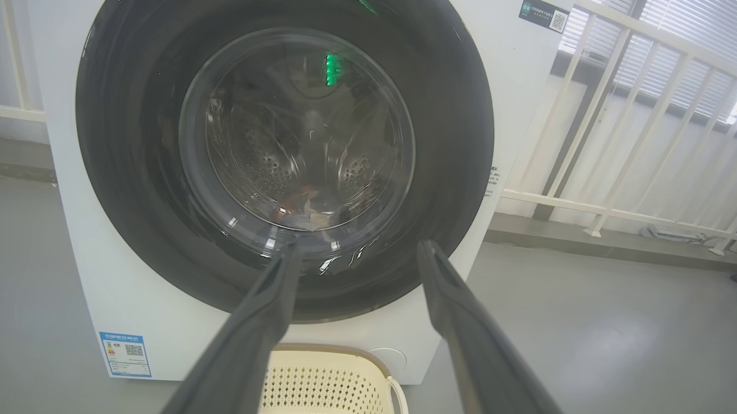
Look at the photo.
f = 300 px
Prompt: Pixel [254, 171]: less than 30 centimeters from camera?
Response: No.

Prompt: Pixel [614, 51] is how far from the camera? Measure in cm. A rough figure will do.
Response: 128

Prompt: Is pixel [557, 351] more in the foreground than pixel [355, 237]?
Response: No.

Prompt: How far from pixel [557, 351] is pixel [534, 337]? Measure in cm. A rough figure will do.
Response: 7

